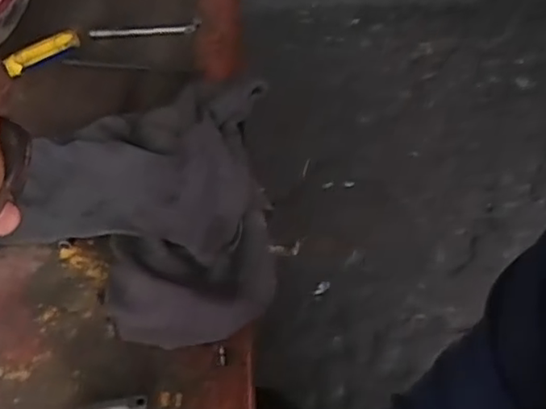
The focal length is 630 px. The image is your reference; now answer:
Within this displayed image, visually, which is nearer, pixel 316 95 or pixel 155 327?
pixel 155 327

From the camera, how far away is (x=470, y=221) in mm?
1204

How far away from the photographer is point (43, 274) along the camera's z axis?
61.1cm

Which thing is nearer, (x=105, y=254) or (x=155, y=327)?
(x=155, y=327)

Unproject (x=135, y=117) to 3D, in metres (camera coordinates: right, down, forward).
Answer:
(-0.154, -0.098, 0.700)

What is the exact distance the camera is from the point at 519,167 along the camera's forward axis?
1298mm

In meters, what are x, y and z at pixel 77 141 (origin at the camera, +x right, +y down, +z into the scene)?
(-0.220, -0.071, 0.696)

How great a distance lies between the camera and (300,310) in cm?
108.3

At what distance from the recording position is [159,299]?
1.814ft

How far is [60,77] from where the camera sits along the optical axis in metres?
0.77

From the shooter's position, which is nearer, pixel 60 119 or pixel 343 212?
pixel 60 119

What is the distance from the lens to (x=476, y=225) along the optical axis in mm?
1196

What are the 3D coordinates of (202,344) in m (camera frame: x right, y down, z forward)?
(-0.063, 0.126, 0.560)

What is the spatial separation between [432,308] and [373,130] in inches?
17.81

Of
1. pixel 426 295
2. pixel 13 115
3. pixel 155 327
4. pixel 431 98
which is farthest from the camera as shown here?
pixel 431 98

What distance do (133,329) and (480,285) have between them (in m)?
0.74

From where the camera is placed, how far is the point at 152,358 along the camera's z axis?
0.56m

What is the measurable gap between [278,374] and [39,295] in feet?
1.64

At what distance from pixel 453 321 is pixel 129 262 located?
679 millimetres

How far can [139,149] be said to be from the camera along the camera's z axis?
2.104ft

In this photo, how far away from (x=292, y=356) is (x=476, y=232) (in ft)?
1.41

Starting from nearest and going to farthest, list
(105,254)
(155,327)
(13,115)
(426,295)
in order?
(155,327)
(105,254)
(13,115)
(426,295)

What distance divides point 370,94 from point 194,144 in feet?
2.87
